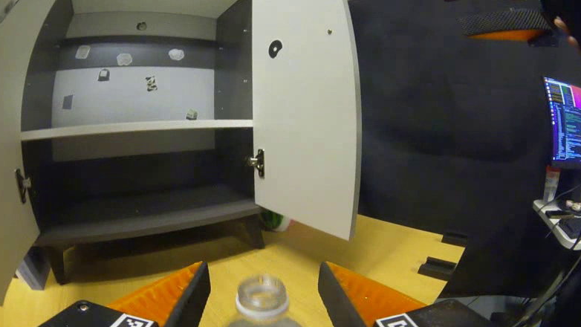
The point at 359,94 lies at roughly 29.6 centimetres from the camera.
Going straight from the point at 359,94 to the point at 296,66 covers 12.9 centimetres.
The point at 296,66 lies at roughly 36.2 centimetres from the camera.
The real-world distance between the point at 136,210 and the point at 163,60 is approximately 47.7 centimetres.
